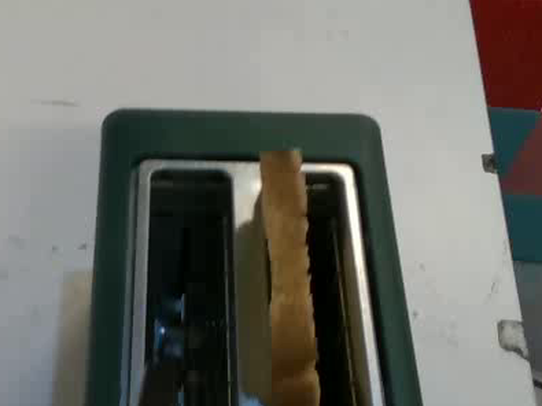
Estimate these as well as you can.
camera depth of pixel (471, 121) = 58.9 centimeters.
dist pixel (291, 220) to pixel (120, 386) = 8.7 centimeters.
viewer distance to pixel (129, 340) = 30.3 centimeters.
farther of pixel (120, 386) and pixel (13, 120) = Pixel (13, 120).
pixel (338, 268) observed depth = 34.4 centimeters.
